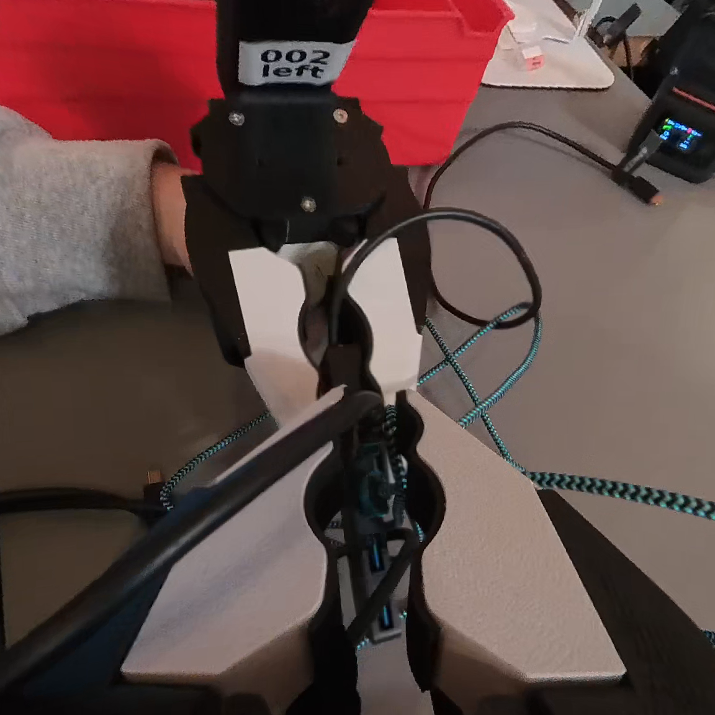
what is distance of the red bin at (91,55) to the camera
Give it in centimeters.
29.6
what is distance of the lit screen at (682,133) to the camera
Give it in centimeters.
43.6
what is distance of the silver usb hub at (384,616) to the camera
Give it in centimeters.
12.5
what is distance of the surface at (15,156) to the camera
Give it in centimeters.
24.7
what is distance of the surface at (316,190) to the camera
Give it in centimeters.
20.5
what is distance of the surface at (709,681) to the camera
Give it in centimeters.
5.5
